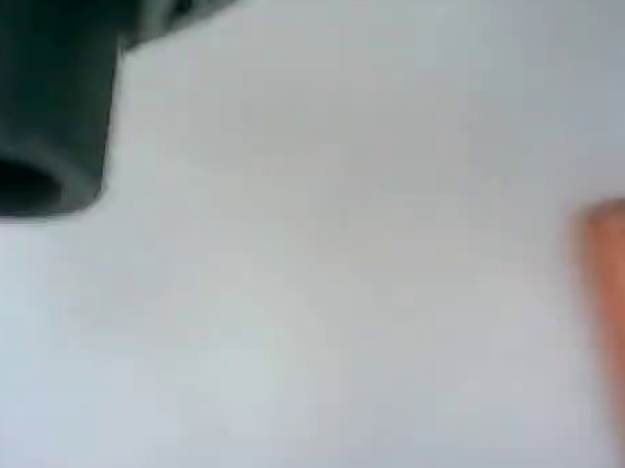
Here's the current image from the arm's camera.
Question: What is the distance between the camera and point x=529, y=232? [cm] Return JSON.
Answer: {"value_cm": 18.7}

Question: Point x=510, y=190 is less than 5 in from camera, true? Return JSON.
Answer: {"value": false}

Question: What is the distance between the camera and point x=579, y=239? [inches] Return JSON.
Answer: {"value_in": 7.4}

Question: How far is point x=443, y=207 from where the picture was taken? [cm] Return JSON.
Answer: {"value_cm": 18.6}

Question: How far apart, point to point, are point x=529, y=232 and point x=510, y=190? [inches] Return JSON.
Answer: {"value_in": 0.5}

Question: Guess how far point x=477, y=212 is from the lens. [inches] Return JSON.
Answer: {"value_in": 7.3}

